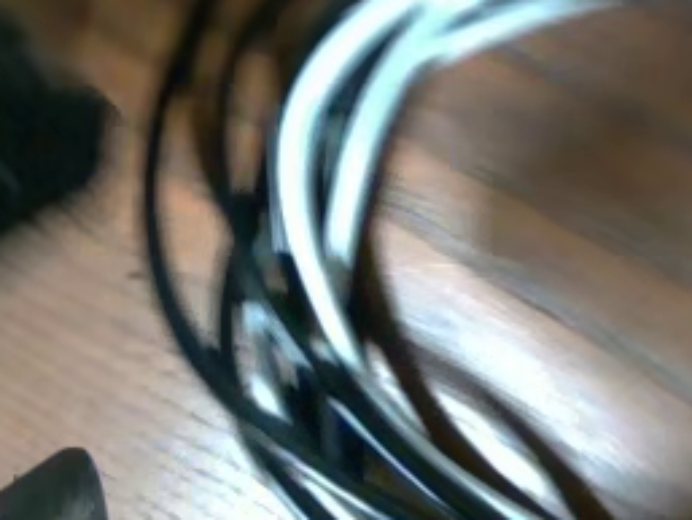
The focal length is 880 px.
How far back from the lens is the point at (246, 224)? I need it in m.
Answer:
About 0.156 m from the camera.
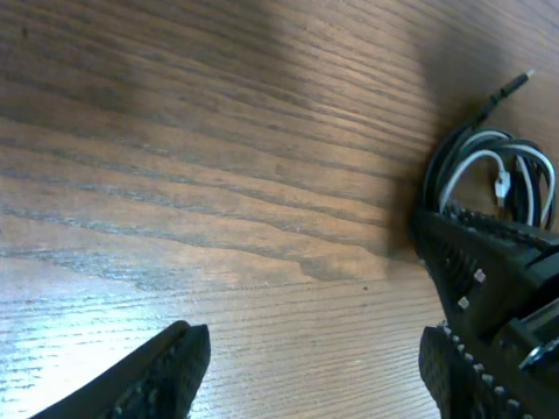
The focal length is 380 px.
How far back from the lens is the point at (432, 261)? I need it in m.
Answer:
About 0.209 m from the camera.
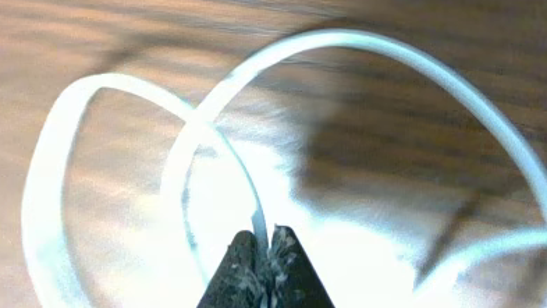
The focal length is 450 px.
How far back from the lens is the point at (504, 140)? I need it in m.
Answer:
About 0.097 m from the camera.
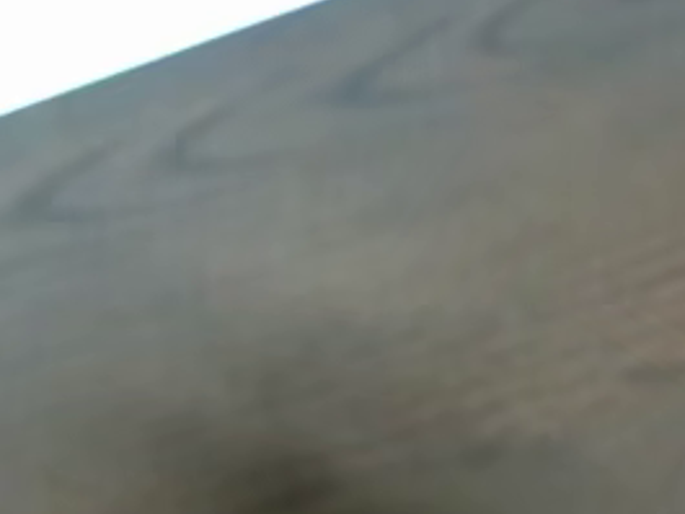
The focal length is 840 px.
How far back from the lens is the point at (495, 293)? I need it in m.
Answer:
About 0.396 m from the camera.
